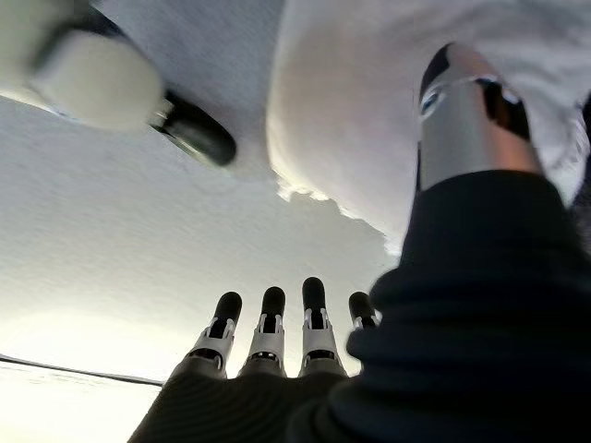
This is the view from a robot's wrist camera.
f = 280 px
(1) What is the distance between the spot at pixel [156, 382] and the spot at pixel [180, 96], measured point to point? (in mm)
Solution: approximately 537 millimeters
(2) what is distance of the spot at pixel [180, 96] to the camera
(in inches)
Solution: approximately 16.3 inches
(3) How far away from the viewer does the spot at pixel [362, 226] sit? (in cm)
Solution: approximately 51.8 centimeters
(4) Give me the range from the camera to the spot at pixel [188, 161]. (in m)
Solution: approximately 0.443 meters
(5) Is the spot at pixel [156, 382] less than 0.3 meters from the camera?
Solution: no
